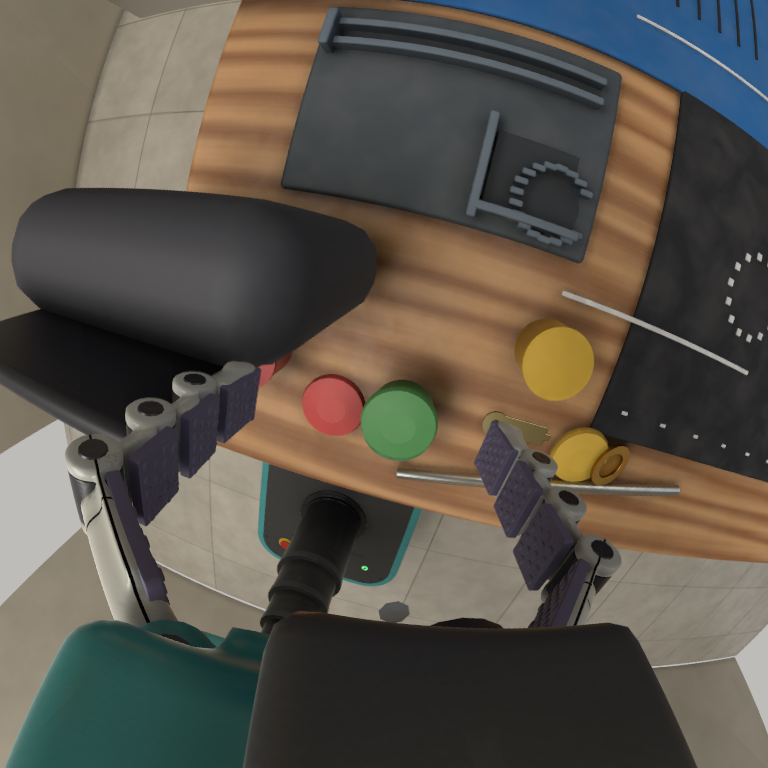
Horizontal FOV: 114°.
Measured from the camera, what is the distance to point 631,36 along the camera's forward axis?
209 mm

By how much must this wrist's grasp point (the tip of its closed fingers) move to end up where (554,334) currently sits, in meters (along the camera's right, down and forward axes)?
(0.143, -0.054, 0.137)

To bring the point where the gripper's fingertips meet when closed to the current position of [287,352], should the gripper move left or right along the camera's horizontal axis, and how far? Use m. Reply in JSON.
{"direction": "left", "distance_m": 0.036}

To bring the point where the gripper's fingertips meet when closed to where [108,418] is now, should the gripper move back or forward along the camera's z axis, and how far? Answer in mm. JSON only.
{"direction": "back", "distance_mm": 43}

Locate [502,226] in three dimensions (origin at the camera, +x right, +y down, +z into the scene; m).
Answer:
(0.099, -0.132, 0.296)

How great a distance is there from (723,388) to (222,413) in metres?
0.468

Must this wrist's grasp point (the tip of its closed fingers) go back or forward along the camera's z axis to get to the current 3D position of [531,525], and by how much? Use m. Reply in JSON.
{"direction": "back", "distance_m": 0.040}

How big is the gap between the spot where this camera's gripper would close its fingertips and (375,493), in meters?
0.291

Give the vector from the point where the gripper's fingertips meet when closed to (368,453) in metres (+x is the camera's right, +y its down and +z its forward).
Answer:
(-0.009, 0.059, 0.254)

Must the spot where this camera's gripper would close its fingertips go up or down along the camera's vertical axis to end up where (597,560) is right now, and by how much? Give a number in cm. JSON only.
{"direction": "down", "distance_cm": 3.2}

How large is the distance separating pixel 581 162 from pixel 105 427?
0.369m

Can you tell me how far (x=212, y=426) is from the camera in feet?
0.372

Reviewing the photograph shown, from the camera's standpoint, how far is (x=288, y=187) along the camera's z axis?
31.0 centimetres

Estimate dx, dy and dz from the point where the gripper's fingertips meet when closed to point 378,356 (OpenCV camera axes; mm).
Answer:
(3, -41, 217)

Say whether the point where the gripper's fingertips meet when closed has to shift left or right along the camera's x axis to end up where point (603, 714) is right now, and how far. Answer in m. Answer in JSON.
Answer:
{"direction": "right", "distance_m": 0.023}

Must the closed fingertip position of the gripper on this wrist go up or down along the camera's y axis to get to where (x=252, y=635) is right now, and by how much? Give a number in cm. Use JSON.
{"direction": "down", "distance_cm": 1.8}

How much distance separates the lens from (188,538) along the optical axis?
1.575m

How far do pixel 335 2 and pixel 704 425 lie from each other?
1.943ft

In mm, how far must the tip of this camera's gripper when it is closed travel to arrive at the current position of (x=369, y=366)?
224

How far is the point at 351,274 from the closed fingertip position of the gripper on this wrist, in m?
0.105
